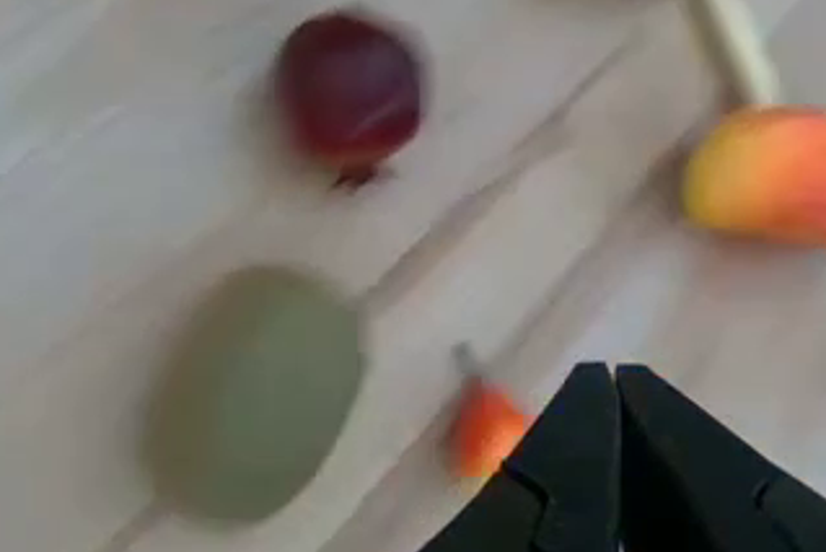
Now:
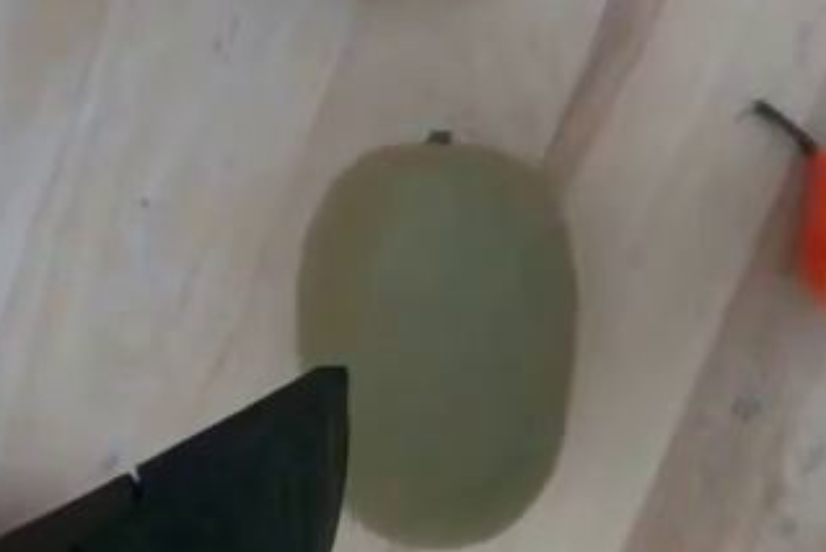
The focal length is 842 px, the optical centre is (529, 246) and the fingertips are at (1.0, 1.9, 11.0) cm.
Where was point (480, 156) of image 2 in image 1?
[321, 294]
